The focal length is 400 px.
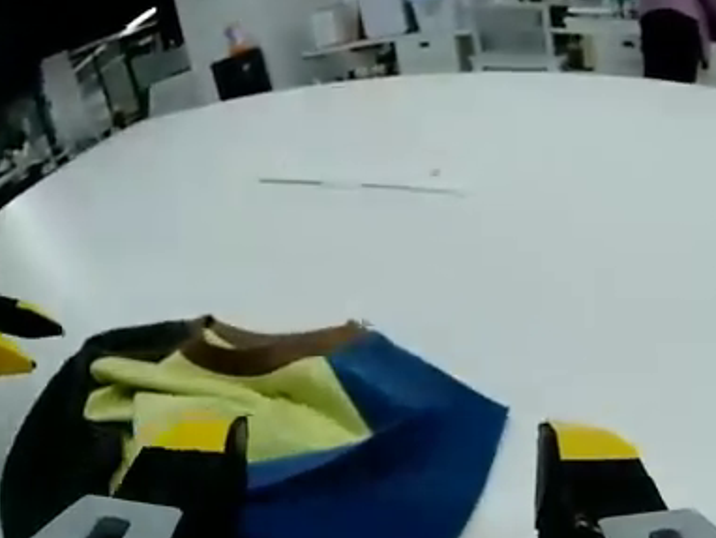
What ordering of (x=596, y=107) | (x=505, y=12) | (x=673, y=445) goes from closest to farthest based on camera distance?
(x=673, y=445) < (x=596, y=107) < (x=505, y=12)

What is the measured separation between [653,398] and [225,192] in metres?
0.551

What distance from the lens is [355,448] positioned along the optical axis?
0.166 metres

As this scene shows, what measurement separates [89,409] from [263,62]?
2.823m

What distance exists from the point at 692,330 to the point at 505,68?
2155mm

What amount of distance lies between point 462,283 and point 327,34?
262.2 cm

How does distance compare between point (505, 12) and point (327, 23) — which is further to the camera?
point (327, 23)

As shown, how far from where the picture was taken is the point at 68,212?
73.3 centimetres

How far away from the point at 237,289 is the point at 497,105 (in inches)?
20.60

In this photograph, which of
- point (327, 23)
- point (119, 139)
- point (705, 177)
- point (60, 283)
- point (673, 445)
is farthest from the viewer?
point (327, 23)

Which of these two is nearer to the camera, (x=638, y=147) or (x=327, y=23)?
(x=638, y=147)

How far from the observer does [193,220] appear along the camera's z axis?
0.491 metres

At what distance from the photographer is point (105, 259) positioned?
1.543ft

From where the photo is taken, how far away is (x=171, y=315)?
0.334 metres

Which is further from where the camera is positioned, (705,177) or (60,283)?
(60,283)

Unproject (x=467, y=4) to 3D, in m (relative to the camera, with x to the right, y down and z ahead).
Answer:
(0.603, -1.488, 1.820)

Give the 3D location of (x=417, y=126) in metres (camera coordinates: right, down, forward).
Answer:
(0.091, -0.222, 0.589)

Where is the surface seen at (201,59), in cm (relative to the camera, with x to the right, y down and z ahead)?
(-133.2, -170.6, 278.1)

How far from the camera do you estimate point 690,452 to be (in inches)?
5.32

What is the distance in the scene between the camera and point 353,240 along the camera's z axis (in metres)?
0.367

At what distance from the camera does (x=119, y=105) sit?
4537 mm

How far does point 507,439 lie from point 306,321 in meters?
0.166

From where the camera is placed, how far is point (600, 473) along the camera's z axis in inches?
2.80
